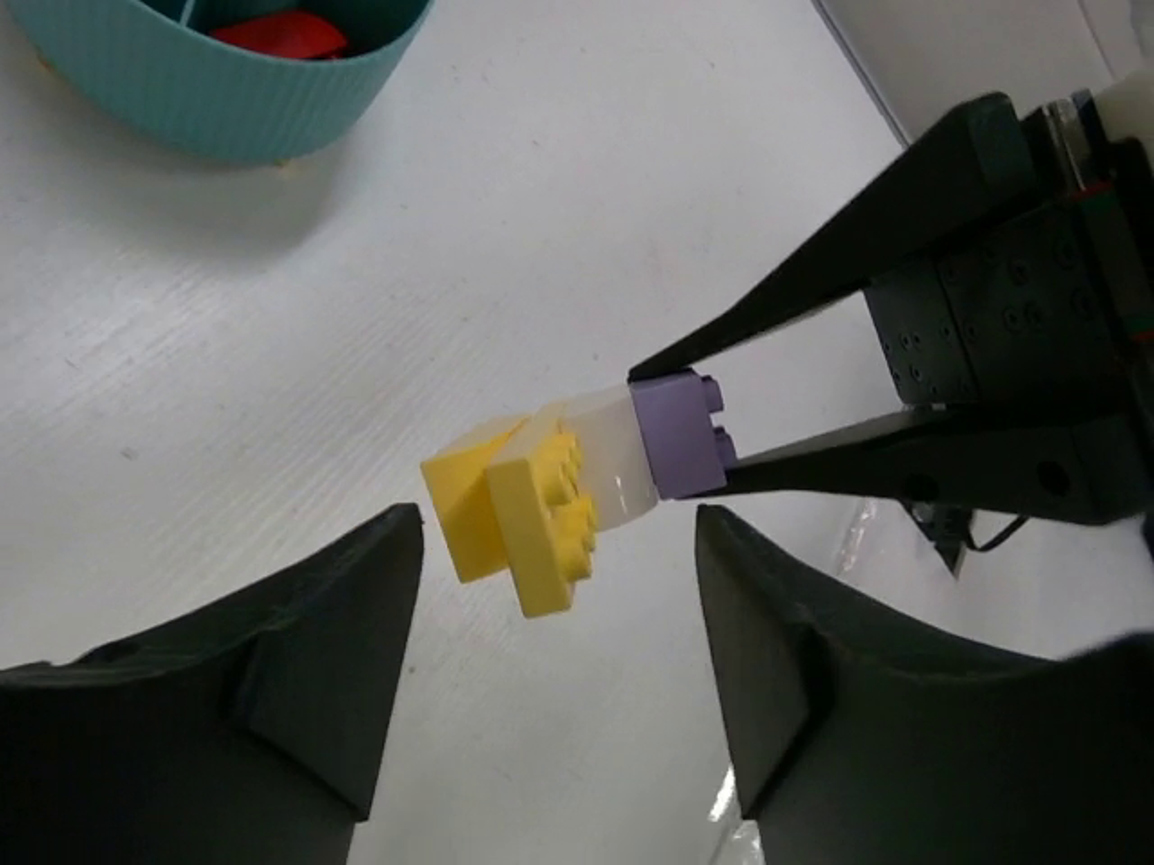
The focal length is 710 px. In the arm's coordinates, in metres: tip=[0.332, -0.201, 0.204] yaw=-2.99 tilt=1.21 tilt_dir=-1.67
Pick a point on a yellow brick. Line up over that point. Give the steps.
Yellow brick: at (547, 518)
Spot straight below the gripper: (554, 519)
Offset right in the picture ≈ -0.008 m
Offset up in the picture ≈ -0.002 m
Picture right, in the arm's axes = (cos(yaw), sin(yaw)) = (cos(-2.99), sin(-2.99)) = (-0.989, -0.151)
Picture up, in the arm's axes = (-sin(yaw), cos(yaw)) = (0.151, -0.989)
Move = offset right × picture right + offset up × picture up = -0.008 × (-0.989, -0.151) + (-0.002) × (0.151, -0.989) = (0.008, 0.003) m
Goal = tip + move = (0.332, -0.201) + (0.008, 0.003) = (0.340, -0.198) m
Length of the move = √(0.008² + 0.003²) = 0.009 m
Lined up before the move (within 0.02 m)? 0.009 < 0.02, so yes
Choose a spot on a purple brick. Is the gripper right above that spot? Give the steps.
Purple brick: at (691, 451)
Spot straight below the gripper: (554, 519)
Offset right in the picture ≈ 0.051 m
Offset up in the picture ≈ 0.024 m
Picture right, in the arm's axes = (cos(yaw), sin(yaw)) = (cos(-2.99), sin(-2.99)) = (-0.989, -0.151)
Picture up, in the arm's axes = (-sin(yaw), cos(yaw)) = (0.151, -0.989)
Move = offset right × picture right + offset up × picture up = 0.051 × (-0.989, -0.151) + 0.024 × (0.151, -0.989) = (-0.047, -0.031) m
Goal = tip + move = (0.332, -0.201) + (-0.047, -0.031) = (0.285, -0.232) m
Length of the move = √((-0.047)² + (-0.031)²) = 0.056 m
Lined up (within 0.02 m)? 0.056 ≥ 0.02, so no
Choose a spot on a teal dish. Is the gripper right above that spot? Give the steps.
Teal dish: at (219, 100)
Spot straight below the gripper: (554, 519)
Offset right in the picture ≈ -0.069 m
Offset up in the picture ≈ 0.156 m
Picture right, in the arm's axes = (cos(yaw), sin(yaw)) = (cos(-2.99), sin(-2.99)) = (-0.989, -0.151)
Picture up, in the arm's axes = (-sin(yaw), cos(yaw)) = (0.151, -0.989)
Move = offset right × picture right + offset up × picture up = -0.069 × (-0.989, -0.151) + 0.156 × (0.151, -0.989) = (0.092, -0.144) m
Goal = tip + move = (0.332, -0.201) + (0.092, -0.144) = (0.424, -0.345) m
Length of the move = √(0.092² + (-0.144)²) = 0.171 m
Lined up (within 0.02 m)? 0.171 ≥ 0.02, so no
